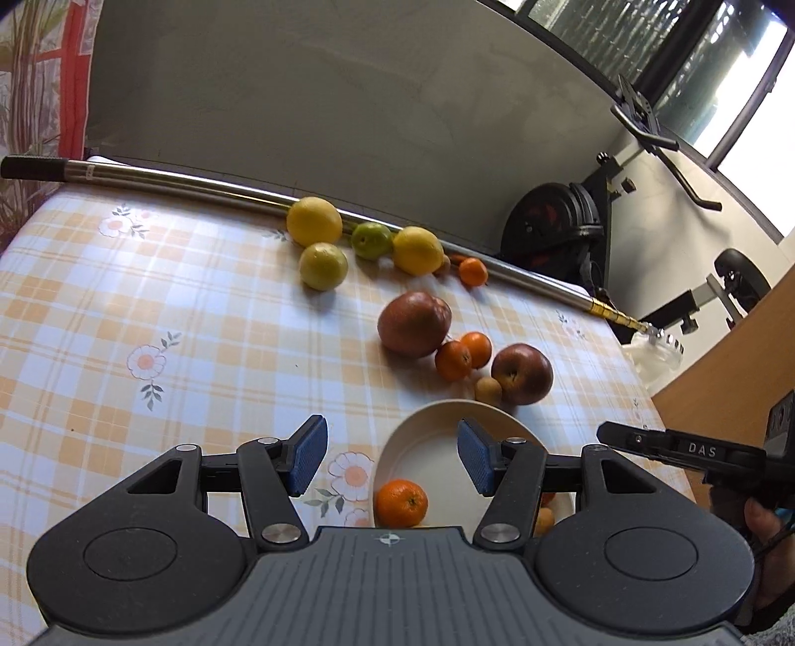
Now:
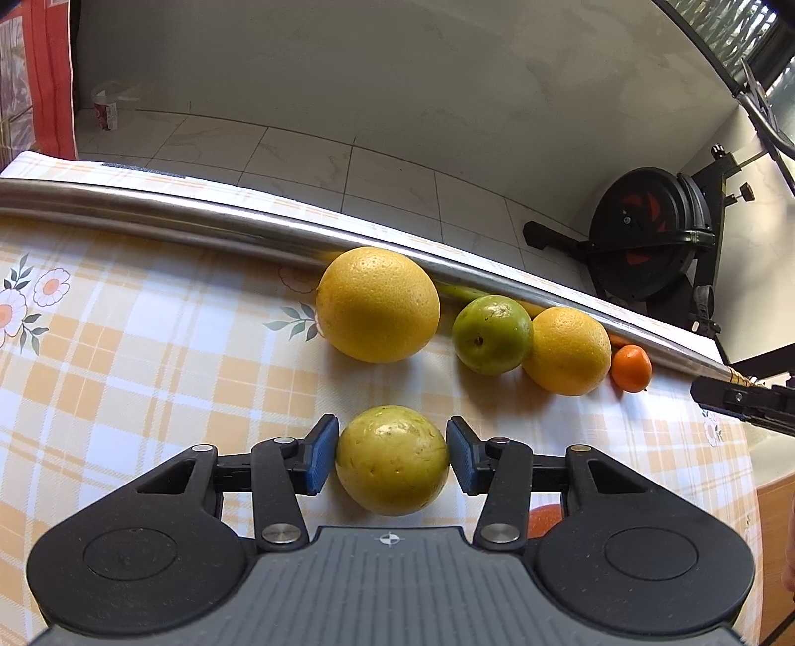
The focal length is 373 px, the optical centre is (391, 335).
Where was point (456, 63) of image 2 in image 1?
[377, 114]
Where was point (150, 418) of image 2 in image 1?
[209, 263]
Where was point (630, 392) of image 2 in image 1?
[476, 287]
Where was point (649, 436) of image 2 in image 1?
[497, 314]
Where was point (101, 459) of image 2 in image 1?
[183, 277]
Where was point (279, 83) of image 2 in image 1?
[234, 136]
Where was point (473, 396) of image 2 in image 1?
[364, 271]
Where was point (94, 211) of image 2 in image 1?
[170, 185]
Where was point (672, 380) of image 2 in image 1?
[523, 294]
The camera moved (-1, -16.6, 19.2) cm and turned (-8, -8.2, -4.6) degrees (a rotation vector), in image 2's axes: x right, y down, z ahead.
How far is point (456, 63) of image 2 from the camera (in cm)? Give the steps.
Match in image 1: (377, 114)
Lens distortion: too large to triangulate
Estimated depth ≈ 87.8 cm
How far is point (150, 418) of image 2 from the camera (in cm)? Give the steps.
Match in image 1: (209, 263)
Lens distortion: too large to triangulate
Estimated depth ≈ 14.2 cm
